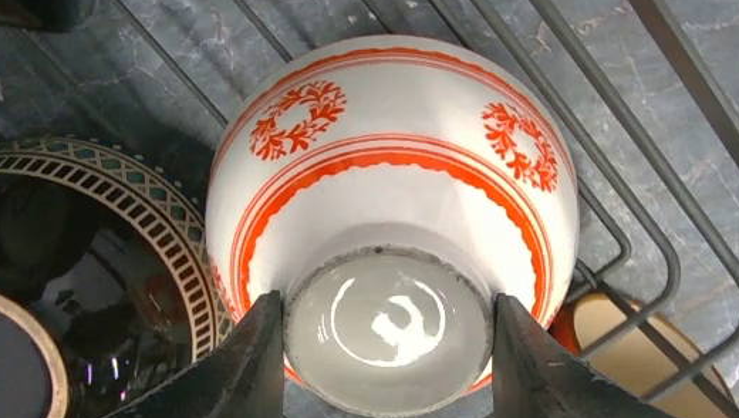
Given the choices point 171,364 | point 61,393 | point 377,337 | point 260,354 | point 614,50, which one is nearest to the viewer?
point 260,354

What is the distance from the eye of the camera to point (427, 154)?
0.14m

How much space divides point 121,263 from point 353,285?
79 mm

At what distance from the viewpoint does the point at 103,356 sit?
0.554 ft

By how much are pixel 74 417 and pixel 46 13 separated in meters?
0.10

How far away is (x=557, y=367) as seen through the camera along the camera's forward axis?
9.5cm

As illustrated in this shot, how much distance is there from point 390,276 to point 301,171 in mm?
33

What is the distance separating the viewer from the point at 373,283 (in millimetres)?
131

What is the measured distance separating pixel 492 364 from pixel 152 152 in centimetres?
15.2

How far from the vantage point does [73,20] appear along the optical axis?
0.433 ft

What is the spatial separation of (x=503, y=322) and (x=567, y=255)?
4.9cm

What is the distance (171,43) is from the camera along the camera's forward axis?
0.22m

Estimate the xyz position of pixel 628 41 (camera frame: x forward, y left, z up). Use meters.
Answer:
(0.205, -0.089, 0.057)

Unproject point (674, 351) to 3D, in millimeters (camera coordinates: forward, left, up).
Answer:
(214, -112, -52)

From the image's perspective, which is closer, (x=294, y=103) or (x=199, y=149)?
(x=294, y=103)

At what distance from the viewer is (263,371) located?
96 mm

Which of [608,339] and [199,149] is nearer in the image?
[608,339]

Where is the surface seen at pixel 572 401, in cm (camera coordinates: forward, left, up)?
(8.1, -2.8, -2.6)

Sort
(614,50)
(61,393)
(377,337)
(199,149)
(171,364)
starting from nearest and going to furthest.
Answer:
(377,337) → (61,393) → (171,364) → (614,50) → (199,149)

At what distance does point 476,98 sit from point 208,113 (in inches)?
4.41

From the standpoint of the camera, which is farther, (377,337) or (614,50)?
(614,50)

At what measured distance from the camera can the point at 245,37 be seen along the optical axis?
21.6 centimetres

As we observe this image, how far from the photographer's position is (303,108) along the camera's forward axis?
5.93 inches
